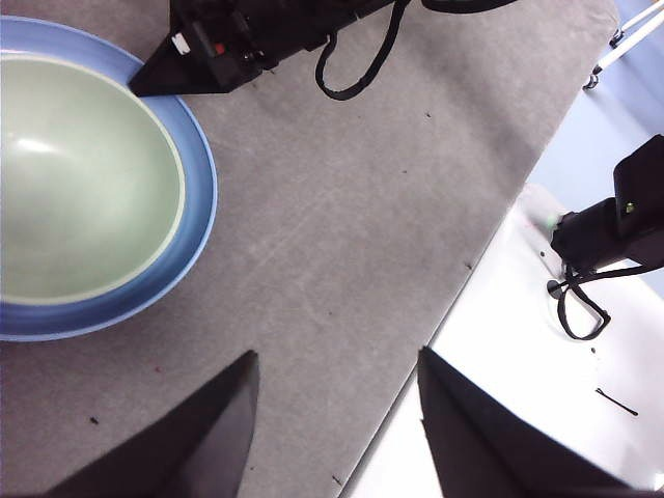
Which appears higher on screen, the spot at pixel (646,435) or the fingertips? The fingertips.
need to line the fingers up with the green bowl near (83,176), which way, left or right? Left.
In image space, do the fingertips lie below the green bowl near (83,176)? Yes.
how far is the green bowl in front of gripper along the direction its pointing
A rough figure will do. 8 in.
